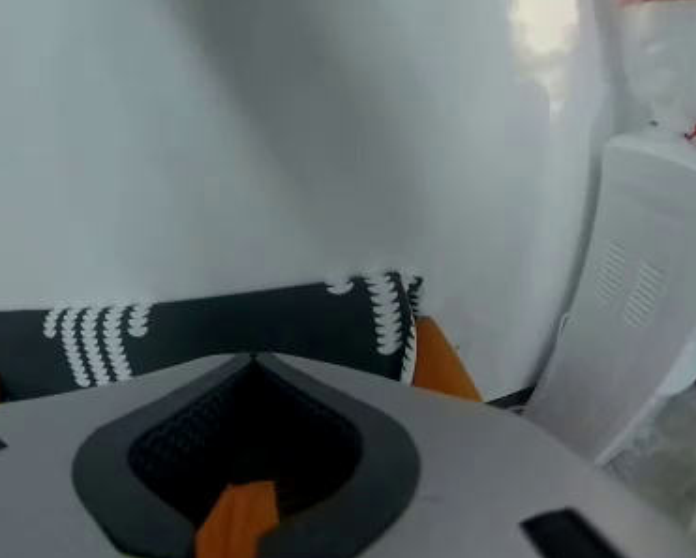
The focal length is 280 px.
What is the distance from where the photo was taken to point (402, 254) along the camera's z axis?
0.493 m

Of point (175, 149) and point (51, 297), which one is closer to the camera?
point (175, 149)

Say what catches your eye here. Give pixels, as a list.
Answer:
- dispenser (666, 271)

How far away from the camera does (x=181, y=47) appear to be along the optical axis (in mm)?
254

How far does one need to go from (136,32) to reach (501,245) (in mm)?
696

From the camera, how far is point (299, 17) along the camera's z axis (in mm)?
270

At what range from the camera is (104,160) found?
0.311m

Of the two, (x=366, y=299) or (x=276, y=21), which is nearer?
(x=276, y=21)

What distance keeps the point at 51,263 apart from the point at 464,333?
878 millimetres

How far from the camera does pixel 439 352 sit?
0.504m

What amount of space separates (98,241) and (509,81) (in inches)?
29.57

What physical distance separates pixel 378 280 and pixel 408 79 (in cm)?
31.0

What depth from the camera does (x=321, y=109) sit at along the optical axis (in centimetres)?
34.5

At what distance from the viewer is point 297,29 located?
27.8cm

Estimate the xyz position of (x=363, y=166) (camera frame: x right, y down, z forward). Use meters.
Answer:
(0.027, -0.161, 0.400)

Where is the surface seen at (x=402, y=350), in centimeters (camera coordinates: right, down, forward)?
(8.9, 11.6, 48.5)

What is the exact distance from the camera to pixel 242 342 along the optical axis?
0.460 meters
